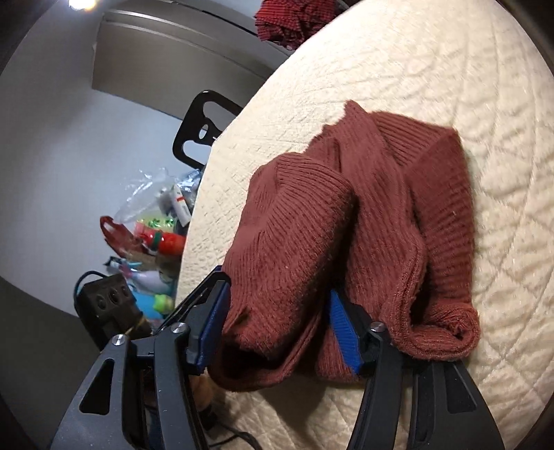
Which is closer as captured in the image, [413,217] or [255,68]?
[413,217]

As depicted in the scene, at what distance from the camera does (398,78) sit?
0.410ft

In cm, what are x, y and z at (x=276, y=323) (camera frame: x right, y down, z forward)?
(0.1, 4.4, 10.1)

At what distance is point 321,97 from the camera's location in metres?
0.221

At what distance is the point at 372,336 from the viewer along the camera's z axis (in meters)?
0.070

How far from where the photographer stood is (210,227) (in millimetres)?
440

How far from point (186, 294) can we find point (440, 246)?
19.20 inches

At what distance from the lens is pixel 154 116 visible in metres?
1.053

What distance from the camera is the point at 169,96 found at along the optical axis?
3.231ft

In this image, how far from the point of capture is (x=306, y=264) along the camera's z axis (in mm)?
106

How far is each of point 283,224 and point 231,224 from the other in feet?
0.711

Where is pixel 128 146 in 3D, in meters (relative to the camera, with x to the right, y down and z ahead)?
(-0.828, -0.511, 0.942)

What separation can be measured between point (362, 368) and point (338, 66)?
315 mm

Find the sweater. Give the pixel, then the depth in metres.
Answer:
[298,249], 0.113 metres

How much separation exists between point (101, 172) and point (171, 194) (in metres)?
0.600

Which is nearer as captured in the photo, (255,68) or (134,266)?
(134,266)

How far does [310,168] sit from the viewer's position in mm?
131
